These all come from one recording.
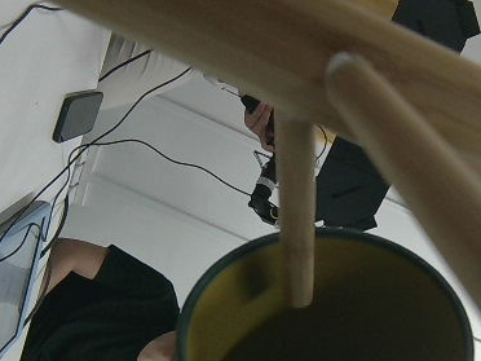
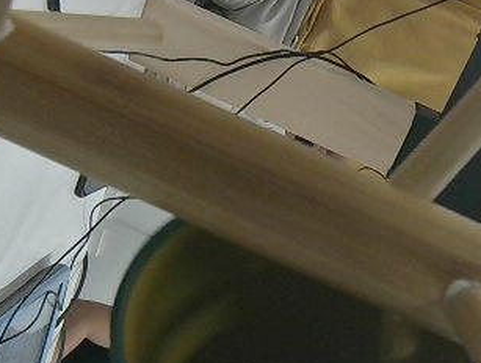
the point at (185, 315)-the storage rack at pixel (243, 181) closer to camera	The storage rack at pixel (243, 181)
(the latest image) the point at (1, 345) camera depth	93.8 cm
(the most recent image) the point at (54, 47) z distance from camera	14.5 cm
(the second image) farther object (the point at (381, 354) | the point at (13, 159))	The point at (13, 159)
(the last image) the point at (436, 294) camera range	13.6 cm
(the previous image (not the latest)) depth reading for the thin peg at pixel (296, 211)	14.9 cm
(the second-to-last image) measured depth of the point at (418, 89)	11.1 cm
